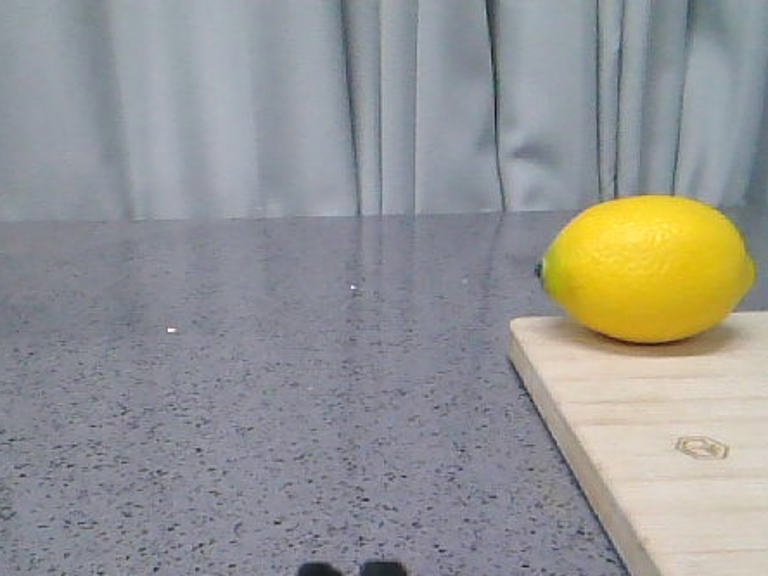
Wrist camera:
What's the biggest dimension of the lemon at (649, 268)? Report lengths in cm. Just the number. 8.8
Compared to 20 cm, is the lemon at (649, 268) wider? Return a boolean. False
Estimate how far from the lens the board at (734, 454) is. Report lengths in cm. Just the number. 29.0
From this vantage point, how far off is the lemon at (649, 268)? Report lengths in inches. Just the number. 13.8
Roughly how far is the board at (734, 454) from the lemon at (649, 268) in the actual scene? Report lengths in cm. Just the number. 9.3
